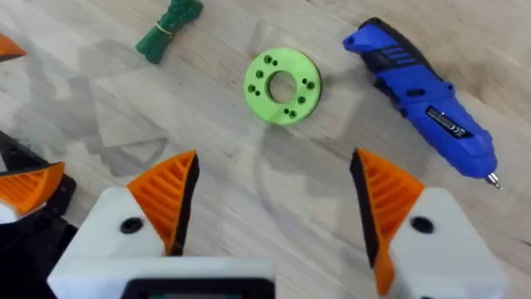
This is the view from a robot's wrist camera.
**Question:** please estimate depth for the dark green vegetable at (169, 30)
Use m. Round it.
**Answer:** 0.37

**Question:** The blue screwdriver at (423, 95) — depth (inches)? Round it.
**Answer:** 12

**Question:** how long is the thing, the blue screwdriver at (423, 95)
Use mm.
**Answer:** 202

